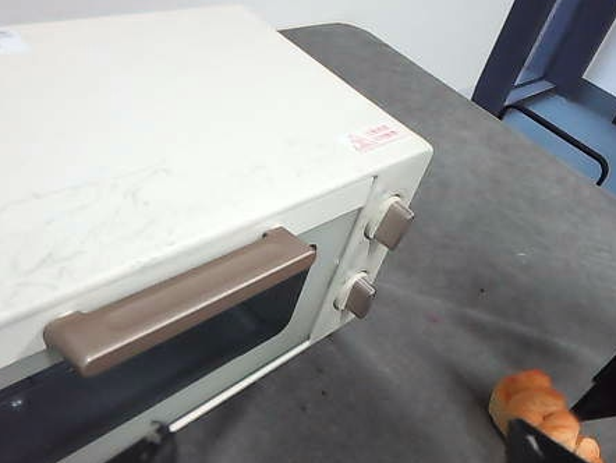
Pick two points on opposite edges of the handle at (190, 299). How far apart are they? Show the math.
True span ≈ 13.7 cm
Endpoints: (58, 354), (314, 248)
Apparent span = √((314 - 58)² + (354 - 248)²) = 277 px
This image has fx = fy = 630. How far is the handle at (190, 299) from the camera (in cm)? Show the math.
Distance = focal length · true span / apparent span = 630 · 13.7 / 277 = 31.2 cm
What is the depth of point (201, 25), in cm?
46.5
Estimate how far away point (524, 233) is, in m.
0.796
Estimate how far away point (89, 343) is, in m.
0.256
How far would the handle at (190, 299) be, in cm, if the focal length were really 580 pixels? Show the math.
Distance = focal length · true span / apparent span = 580 · 13.7 / 277 = 28.7 cm
